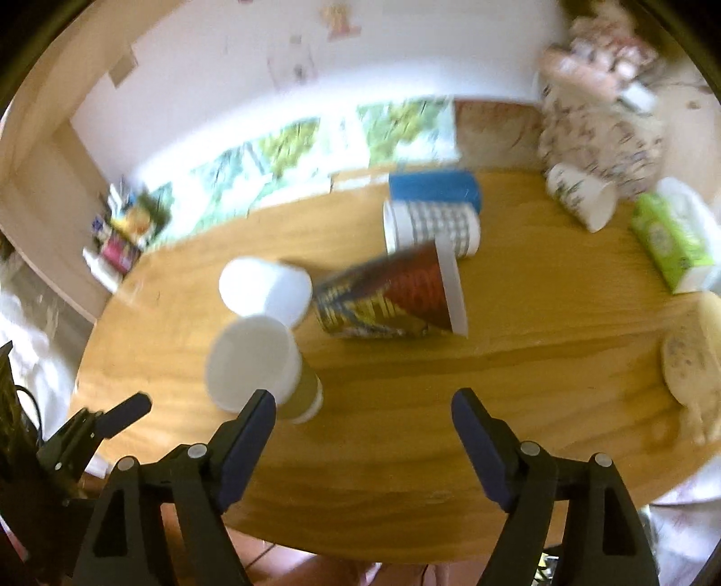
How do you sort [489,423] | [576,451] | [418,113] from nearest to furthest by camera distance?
[489,423] → [576,451] → [418,113]

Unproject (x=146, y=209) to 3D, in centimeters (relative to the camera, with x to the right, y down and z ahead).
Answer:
(-53.6, -26.4, 49.3)

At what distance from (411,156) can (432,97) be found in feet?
0.377

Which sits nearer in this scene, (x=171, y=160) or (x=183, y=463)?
(x=183, y=463)

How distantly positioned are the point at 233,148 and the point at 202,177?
10.8 cm

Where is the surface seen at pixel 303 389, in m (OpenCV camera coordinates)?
(-0.042, 0.050, 0.184)

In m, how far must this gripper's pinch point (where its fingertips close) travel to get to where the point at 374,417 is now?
0.097

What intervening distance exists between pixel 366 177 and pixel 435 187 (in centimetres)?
17.5

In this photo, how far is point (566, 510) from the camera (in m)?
0.132

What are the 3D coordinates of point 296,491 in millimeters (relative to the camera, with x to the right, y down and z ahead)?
(-56, 144, 193)

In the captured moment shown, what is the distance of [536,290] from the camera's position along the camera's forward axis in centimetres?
23.9

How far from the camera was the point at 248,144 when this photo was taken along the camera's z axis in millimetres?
410

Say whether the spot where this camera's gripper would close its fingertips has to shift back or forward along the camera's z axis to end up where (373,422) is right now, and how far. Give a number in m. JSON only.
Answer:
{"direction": "forward", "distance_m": 0.083}

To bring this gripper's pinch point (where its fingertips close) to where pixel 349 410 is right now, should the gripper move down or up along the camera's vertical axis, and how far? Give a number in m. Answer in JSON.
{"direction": "down", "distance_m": 0.041}

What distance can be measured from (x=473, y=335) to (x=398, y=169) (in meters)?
0.306

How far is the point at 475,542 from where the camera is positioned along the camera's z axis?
142 mm

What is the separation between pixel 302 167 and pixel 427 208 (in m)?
0.335

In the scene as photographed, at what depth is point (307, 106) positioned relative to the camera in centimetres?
35.5

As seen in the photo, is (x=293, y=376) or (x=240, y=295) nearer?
(x=293, y=376)

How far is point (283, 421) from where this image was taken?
0.748ft

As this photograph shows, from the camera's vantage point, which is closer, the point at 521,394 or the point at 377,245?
the point at 521,394

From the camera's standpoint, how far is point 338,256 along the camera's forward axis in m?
0.319

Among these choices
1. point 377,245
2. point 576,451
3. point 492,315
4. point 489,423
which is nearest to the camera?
point 489,423

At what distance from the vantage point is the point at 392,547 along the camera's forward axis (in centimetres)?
15.4

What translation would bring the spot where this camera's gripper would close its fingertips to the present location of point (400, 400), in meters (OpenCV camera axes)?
(0.028, 0.031, 0.088)

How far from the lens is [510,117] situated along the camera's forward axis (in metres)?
0.333

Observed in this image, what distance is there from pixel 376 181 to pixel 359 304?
0.271 m
